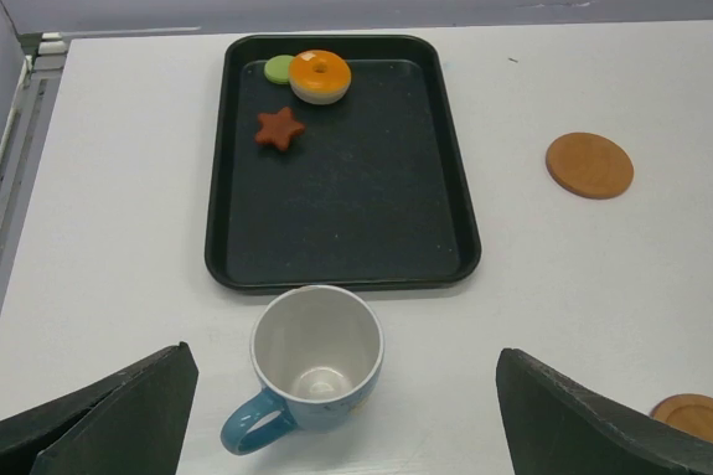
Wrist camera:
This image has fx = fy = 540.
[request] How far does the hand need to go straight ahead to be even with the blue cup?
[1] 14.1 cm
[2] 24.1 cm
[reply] 1
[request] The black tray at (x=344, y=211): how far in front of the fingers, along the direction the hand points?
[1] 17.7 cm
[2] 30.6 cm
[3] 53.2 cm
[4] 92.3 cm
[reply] 2
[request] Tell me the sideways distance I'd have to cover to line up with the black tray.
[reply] Left: 1.8 cm.
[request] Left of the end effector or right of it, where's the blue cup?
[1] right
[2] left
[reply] 2
